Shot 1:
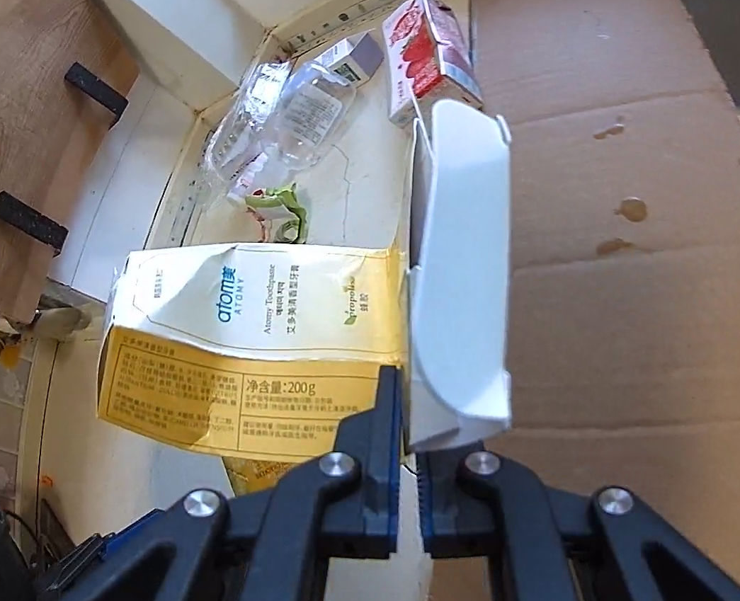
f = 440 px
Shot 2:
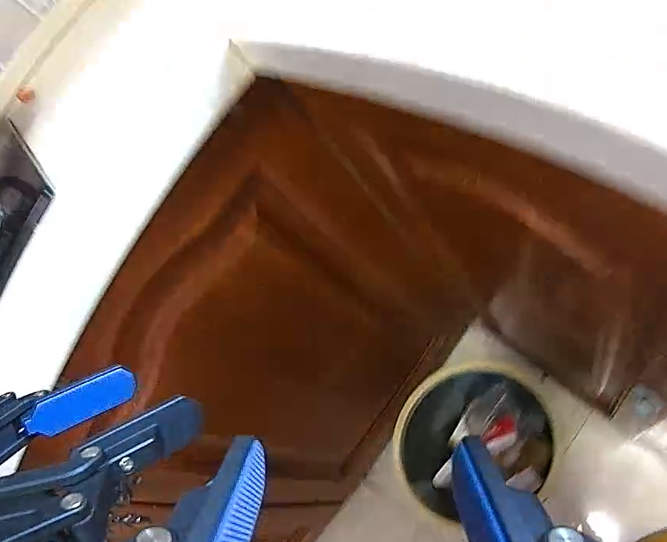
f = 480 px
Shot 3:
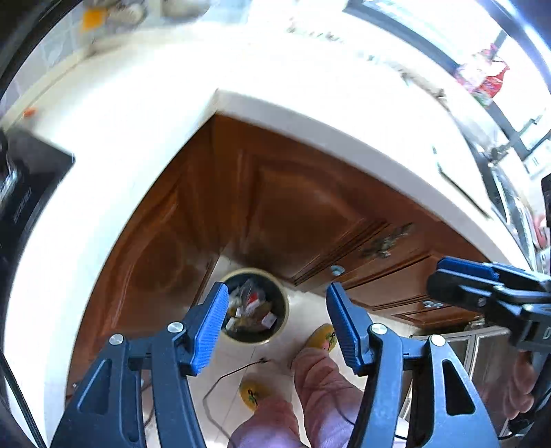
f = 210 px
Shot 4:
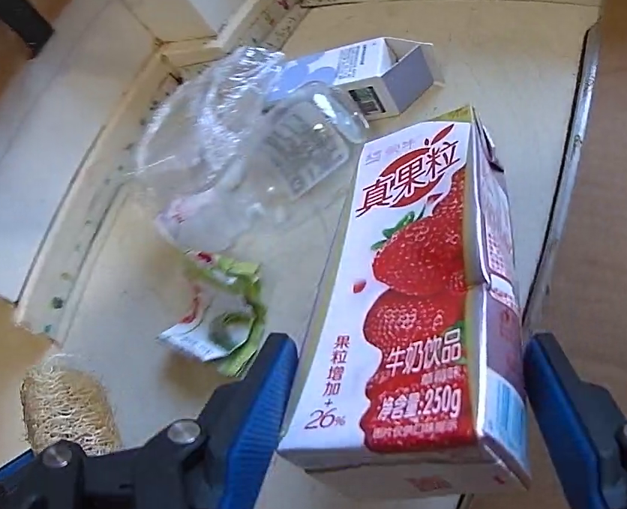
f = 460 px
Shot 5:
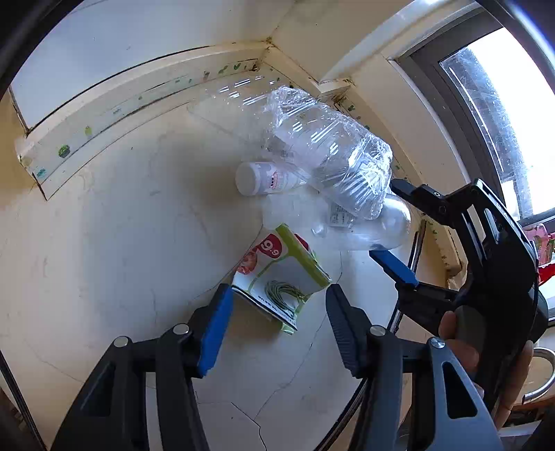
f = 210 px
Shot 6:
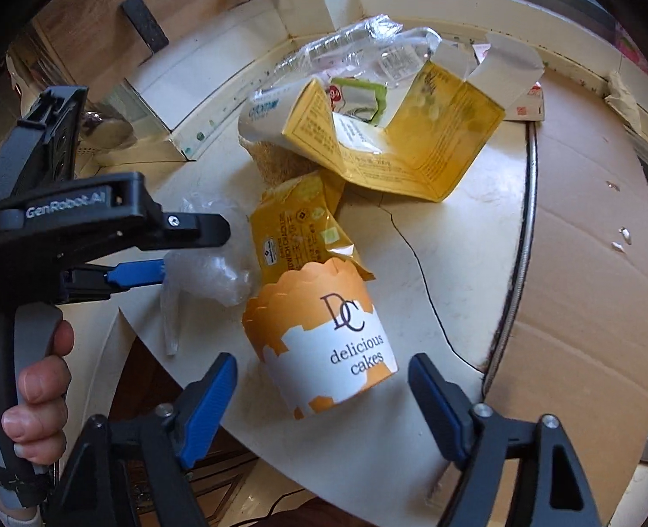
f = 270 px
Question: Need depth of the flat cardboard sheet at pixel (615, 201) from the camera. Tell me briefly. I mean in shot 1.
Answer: Around 18.8 cm.

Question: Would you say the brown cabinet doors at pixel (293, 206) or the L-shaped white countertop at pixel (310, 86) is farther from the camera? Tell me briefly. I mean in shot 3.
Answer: It's the brown cabinet doors.

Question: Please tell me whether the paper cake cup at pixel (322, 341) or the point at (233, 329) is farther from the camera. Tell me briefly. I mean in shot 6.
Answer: The farther one is the point at (233, 329).

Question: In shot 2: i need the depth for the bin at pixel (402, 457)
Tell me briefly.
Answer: Estimated at 64.3 cm.

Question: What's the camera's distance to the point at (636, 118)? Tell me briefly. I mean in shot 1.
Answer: Estimated at 19.1 cm.

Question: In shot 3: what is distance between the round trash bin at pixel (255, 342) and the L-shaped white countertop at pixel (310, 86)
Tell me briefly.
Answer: 61.3 cm or so.

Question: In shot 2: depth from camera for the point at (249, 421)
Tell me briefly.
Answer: 52.3 cm, roughly.

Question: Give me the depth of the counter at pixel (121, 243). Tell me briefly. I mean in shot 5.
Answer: I'd estimate 10.8 cm.

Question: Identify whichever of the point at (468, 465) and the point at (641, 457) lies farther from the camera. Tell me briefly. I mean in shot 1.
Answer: Looks like the point at (641, 457).

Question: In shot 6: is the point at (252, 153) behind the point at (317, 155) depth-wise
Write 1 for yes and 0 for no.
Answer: 1

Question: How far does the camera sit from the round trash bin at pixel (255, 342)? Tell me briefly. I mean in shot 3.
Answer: It's 55.7 cm away.

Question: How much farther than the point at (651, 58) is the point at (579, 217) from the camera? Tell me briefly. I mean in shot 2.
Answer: Close to 8.0 cm.

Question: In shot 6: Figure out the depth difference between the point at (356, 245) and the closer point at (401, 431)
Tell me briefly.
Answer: 5.3 cm behind.

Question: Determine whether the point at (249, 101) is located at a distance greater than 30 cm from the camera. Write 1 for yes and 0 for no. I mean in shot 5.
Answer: 0

